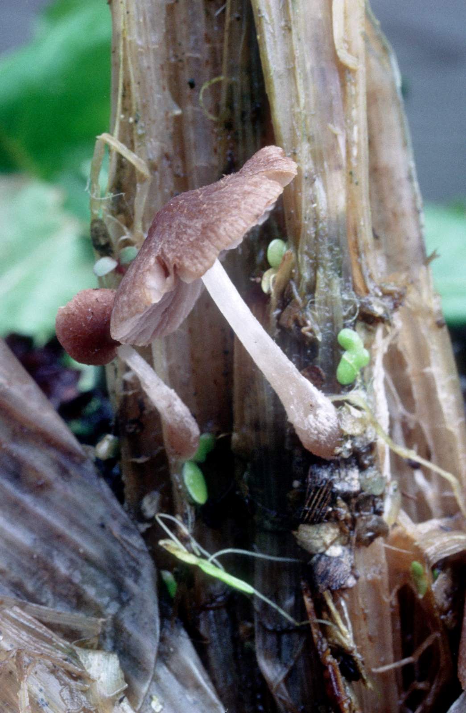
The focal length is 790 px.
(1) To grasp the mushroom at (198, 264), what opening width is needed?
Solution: 1.9 cm, roughly.
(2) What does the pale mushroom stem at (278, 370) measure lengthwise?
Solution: I'd guess 1.9 cm.
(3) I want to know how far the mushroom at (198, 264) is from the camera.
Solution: About 5.9 cm.
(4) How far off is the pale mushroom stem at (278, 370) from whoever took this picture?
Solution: Approximately 6.9 cm.
